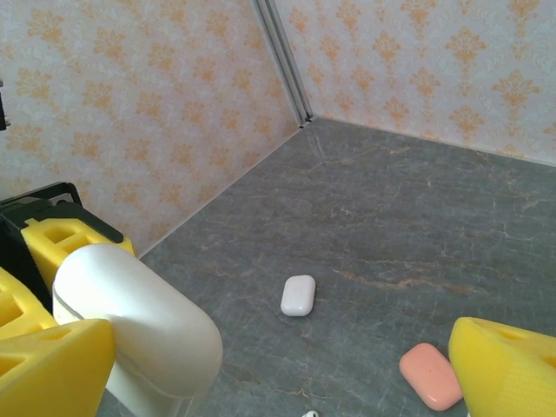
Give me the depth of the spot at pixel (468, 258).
426 mm
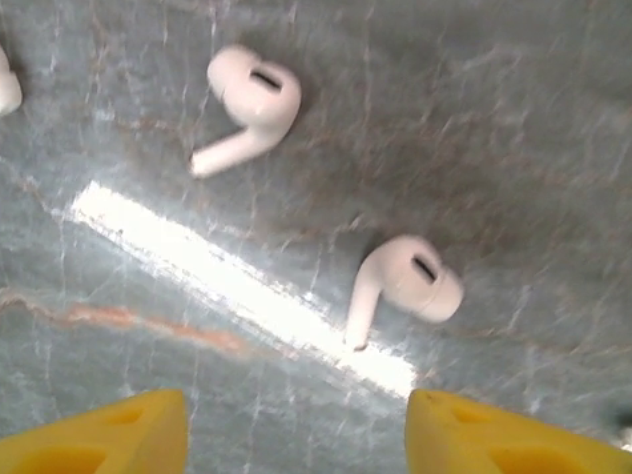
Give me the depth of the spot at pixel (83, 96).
128 mm
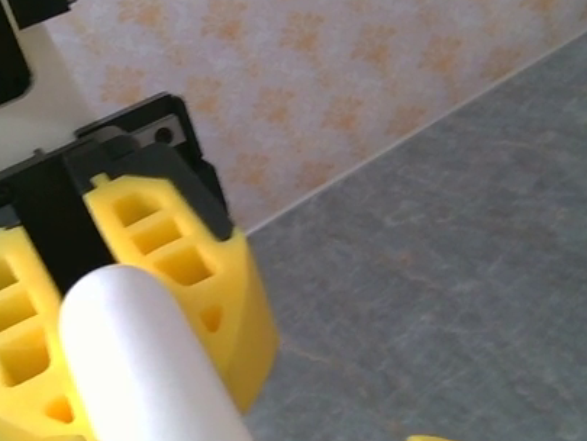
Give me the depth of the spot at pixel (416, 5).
710 mm
